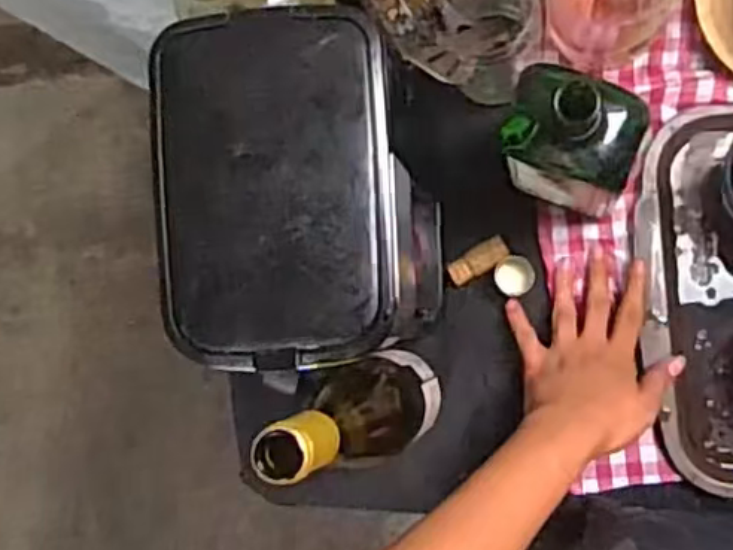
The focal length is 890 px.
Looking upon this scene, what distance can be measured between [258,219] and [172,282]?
2.39 inches

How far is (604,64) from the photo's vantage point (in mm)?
707

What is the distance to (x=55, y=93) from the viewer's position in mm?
1668

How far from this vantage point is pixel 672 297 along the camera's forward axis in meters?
0.688

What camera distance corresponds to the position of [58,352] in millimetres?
1603

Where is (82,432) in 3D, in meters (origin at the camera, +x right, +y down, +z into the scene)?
(-0.474, 0.269, 1.529)

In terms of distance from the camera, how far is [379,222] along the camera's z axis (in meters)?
0.493

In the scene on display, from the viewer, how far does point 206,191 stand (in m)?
0.513

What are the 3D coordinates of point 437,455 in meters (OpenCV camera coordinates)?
(0.058, 0.146, 0.712)

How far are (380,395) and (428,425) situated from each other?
9.4cm

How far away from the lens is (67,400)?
5.089 ft

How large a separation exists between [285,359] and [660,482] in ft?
1.159

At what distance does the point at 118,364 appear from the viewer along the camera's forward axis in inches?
58.91

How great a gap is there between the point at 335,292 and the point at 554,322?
0.265 metres

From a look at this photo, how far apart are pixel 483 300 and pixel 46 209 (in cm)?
114.5

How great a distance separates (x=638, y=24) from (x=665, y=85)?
93mm

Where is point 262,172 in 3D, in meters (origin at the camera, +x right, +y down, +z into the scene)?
(-0.057, -0.057, 0.507)

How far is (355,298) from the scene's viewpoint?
0.492m
